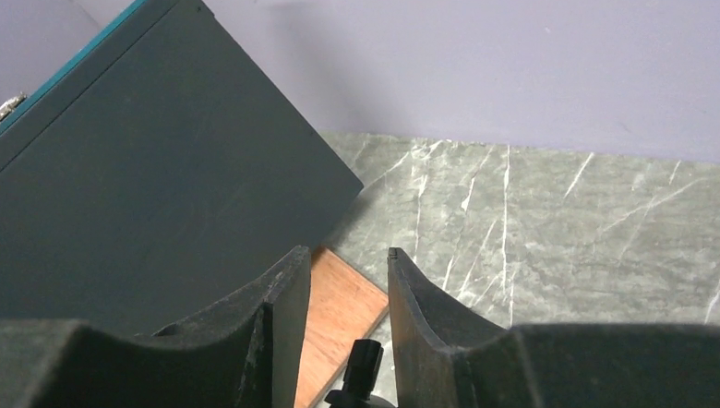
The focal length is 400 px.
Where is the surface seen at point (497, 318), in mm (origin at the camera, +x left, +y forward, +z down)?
(-138, 400, 115)

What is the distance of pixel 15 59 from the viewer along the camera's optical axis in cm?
51.8

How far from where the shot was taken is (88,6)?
0.566 metres

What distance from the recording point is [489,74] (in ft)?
1.375

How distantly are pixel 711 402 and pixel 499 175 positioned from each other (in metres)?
0.469

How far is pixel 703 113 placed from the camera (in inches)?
14.41

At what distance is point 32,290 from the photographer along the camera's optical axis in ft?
1.053

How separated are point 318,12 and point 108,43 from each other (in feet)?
0.685

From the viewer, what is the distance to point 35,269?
319 millimetres

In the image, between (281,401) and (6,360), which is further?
(281,401)

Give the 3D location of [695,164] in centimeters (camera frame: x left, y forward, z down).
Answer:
(-34.8, 40.8, -4.1)

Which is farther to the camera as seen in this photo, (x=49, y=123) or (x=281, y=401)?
(x=49, y=123)

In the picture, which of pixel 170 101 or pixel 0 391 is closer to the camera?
pixel 0 391

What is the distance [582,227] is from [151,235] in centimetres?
42.6

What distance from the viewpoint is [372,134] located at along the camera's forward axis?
0.575 m

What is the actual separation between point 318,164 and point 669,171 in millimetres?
372

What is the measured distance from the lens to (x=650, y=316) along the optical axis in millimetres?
357
